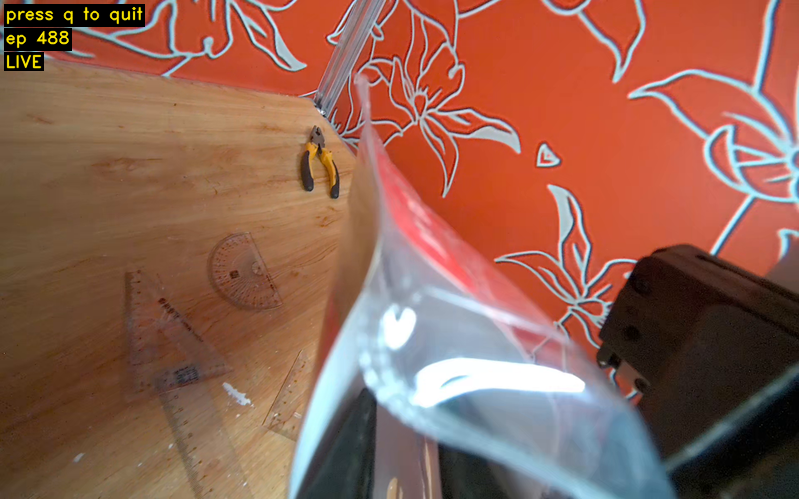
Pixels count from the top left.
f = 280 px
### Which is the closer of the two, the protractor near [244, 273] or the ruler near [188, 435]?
The ruler

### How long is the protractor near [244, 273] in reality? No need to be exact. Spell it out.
Eighty-seven millimetres

